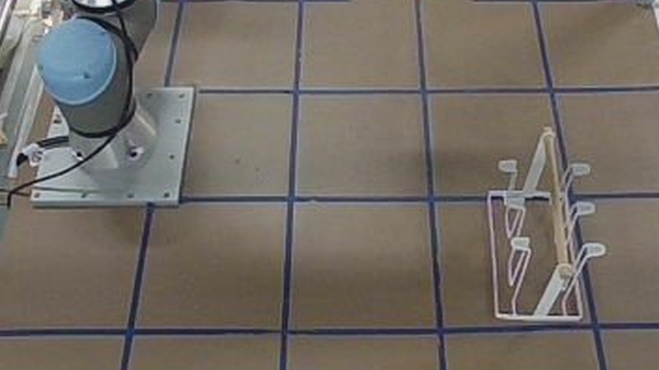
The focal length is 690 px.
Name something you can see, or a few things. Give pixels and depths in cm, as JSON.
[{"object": "white wire cup rack", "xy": [536, 264], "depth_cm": 111.7}]
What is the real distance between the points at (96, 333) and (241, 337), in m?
0.225
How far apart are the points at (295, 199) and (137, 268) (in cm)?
28.5
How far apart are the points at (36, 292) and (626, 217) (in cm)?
97.2
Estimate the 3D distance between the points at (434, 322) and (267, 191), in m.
0.366
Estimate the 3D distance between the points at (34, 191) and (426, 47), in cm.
76.8
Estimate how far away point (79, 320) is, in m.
1.073
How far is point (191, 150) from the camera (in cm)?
123.1
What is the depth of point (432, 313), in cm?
107.8
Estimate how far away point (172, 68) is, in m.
1.332
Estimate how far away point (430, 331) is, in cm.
106.1
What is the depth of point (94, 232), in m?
1.153
